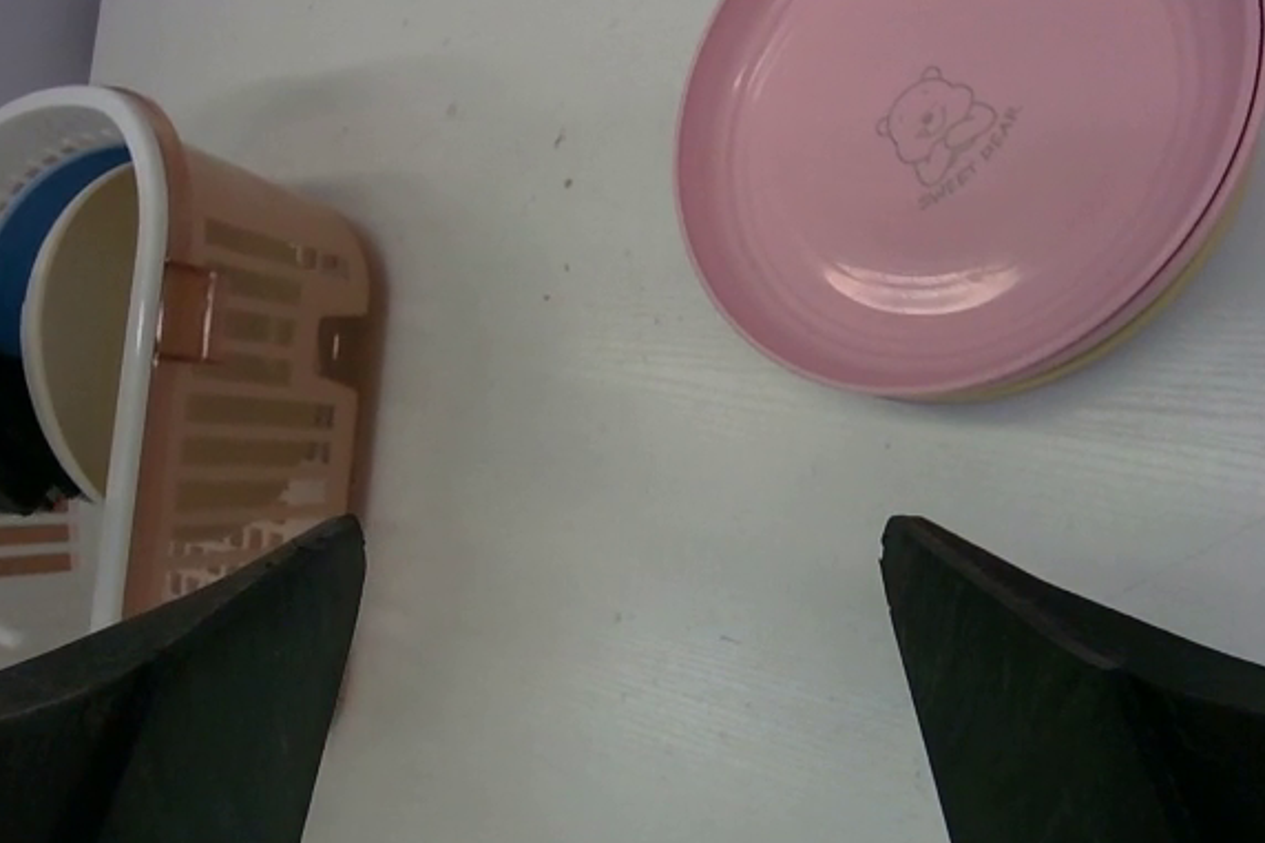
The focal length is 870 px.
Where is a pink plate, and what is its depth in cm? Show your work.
Pixel: (976, 98)
Opposite edges: (680, 130), (1255, 130)
Apparent size = 1255 - 680 = 575 px
True size ≈ 19.7 cm
Depth = focal length × true size / apparent size = 870 × 19.7 / 575 = 29.8 cm
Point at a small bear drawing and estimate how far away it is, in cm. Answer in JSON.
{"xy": [936, 120], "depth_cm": 31.8}
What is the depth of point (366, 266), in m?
0.541
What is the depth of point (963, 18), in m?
0.310
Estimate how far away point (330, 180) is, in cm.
58.1
